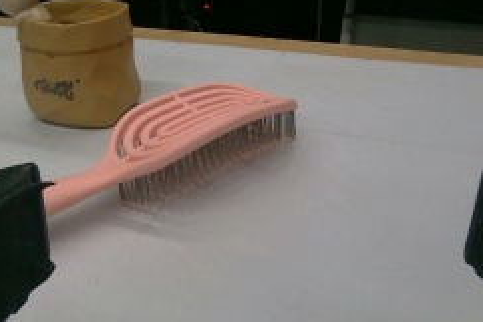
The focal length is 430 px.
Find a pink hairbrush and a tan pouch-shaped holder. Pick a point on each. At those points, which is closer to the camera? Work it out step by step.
Pink hairbrush: pixel (181, 142), depth ≈ 22.0 cm
Tan pouch-shaped holder: pixel (78, 60), depth ≈ 28.0 cm
Compare the depths: 22.0 < 28.0
Answer: pink hairbrush
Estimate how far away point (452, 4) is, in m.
1.467
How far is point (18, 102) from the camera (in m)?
0.356
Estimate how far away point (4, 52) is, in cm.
46.6
